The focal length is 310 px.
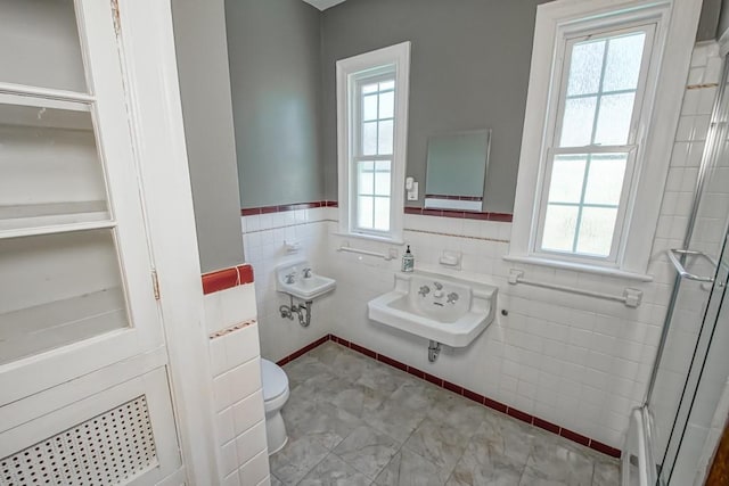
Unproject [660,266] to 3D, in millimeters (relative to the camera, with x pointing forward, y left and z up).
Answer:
(1496, -1449, -117)

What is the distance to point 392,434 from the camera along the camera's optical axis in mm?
1906

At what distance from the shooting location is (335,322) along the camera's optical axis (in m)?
2.89

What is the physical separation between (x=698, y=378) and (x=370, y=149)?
2.15 meters

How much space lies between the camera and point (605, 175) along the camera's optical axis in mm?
1618

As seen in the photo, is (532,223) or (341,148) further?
(341,148)

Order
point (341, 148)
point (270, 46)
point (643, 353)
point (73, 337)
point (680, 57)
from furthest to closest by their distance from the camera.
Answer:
1. point (341, 148)
2. point (270, 46)
3. point (643, 353)
4. point (680, 57)
5. point (73, 337)

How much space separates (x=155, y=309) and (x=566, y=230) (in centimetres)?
198

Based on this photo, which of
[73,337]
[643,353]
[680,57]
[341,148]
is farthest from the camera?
[341,148]

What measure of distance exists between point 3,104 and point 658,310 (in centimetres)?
248

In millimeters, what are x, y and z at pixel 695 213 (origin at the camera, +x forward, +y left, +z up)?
(1365, -1480, 132)

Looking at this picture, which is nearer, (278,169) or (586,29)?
(586,29)

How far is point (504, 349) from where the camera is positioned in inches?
78.7

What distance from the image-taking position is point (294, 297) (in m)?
2.52

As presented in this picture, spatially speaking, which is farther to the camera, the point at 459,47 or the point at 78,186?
the point at 459,47

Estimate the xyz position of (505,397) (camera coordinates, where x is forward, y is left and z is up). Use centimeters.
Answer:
(205, -94, -104)

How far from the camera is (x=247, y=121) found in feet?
6.69

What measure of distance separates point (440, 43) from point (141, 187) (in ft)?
6.27

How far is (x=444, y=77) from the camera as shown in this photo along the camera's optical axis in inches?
76.4

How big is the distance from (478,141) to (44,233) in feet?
6.41

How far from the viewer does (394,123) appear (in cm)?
220

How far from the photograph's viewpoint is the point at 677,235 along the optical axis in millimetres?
1438

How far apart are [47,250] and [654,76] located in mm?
2376
